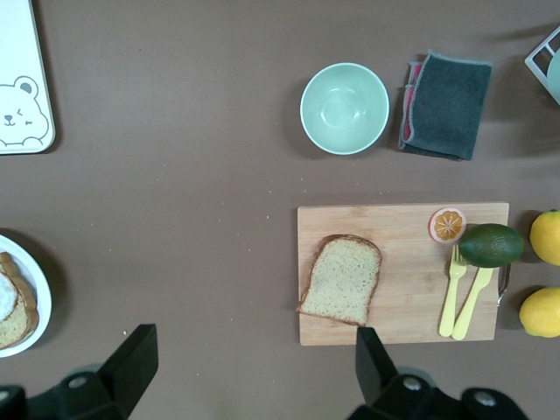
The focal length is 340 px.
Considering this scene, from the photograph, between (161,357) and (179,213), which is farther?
(161,357)

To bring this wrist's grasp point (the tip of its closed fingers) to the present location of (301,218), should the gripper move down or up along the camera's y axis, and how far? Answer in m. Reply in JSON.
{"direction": "up", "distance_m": 0.049}

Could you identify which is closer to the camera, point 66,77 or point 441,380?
point 66,77

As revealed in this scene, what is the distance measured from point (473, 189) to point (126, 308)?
0.604 metres

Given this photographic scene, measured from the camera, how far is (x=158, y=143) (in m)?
0.520

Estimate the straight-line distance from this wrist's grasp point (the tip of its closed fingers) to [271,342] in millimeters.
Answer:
455

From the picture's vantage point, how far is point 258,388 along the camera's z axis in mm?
604

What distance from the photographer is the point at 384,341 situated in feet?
1.875

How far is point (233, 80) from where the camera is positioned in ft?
1.643

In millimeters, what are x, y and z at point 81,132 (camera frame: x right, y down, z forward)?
(-308, -122, 517)

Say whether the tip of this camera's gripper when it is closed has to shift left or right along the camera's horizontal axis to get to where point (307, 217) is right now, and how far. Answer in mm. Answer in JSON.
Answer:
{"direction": "right", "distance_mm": 51}

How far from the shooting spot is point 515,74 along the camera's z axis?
0.494 m

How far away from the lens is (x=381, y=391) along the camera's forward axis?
4.28 inches

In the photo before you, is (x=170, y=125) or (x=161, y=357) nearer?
(x=170, y=125)

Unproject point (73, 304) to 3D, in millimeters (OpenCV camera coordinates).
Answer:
(-357, 159, 576)

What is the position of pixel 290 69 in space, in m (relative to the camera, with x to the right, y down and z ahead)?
(0.012, -0.209, 0.497)

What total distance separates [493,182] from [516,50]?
0.193 meters

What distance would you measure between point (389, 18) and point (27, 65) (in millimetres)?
532

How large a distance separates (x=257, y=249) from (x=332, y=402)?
0.317m

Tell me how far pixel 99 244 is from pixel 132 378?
1.620 feet

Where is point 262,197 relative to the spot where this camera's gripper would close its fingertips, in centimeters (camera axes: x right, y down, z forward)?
(-1.9, -8.2, 37.2)

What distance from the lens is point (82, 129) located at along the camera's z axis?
51.6cm

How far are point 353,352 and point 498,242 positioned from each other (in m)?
0.293

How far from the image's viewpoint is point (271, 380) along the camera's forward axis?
600 mm

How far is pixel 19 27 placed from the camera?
1.582 feet
